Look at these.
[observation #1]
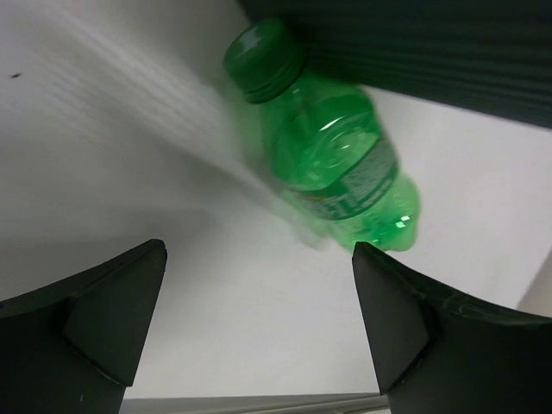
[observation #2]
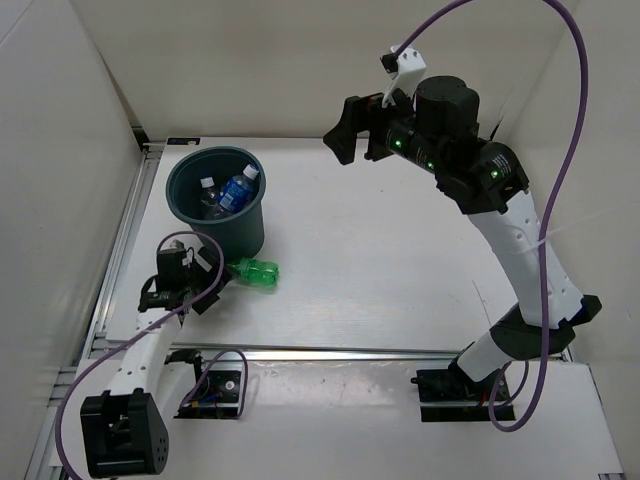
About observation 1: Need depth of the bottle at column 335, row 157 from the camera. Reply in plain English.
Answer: Estimated at 15.4 centimetres.
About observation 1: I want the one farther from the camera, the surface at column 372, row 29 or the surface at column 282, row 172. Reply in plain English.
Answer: It would be the surface at column 282, row 172.
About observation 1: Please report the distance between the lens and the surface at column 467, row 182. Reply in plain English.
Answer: 36.3 centimetres, roughly.
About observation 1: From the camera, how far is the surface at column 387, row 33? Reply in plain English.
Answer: About 9.9 centimetres.
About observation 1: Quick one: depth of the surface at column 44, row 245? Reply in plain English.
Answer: Looks like 14.7 centimetres.
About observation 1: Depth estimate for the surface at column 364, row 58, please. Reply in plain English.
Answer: Roughly 12.0 centimetres.
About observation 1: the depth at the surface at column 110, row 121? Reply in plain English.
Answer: That's 14.4 centimetres.
